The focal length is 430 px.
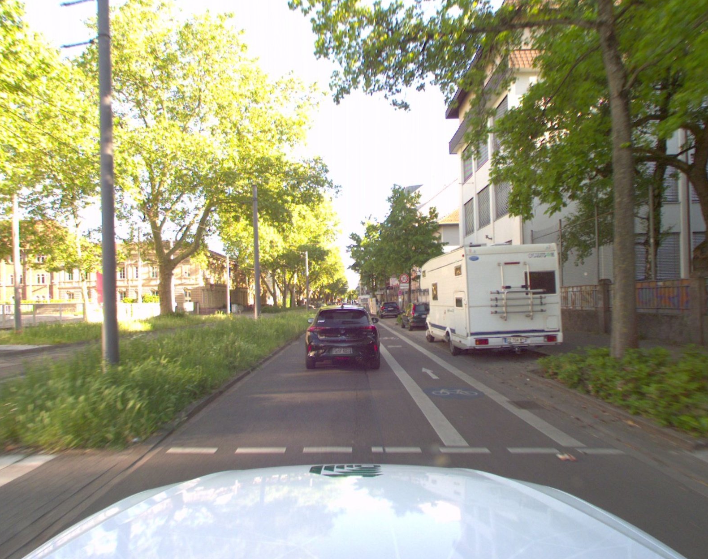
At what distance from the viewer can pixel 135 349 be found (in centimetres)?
767

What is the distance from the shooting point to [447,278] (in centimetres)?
1223

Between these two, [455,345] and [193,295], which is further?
[193,295]

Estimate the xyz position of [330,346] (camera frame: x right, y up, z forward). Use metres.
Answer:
(-0.52, -1.41, 9.09)

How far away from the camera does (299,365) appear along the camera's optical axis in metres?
10.7

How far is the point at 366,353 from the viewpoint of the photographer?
30.1ft

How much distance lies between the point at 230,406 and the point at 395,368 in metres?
4.78

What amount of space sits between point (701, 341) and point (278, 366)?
10.3 m

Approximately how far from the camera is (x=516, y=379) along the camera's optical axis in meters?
8.68

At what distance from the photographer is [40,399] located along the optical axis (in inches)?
197

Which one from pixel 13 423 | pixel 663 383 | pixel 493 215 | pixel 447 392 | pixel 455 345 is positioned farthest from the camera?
pixel 493 215

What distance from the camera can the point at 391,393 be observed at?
7543 mm

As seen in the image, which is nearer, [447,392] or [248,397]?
[248,397]

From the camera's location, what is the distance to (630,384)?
6133 mm

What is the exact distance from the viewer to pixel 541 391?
7.39 metres

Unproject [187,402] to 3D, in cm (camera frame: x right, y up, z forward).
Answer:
(-243, -175, 612)

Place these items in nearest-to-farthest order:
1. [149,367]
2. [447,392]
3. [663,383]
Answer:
[663,383] → [149,367] → [447,392]

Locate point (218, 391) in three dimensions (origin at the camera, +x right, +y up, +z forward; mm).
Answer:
(-2304, -1852, 7143)

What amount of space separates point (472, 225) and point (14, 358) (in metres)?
25.7

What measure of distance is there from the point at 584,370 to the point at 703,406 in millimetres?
1696

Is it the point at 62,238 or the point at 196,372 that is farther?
the point at 62,238

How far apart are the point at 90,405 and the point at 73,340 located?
15.4m

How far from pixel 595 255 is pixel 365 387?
681 inches
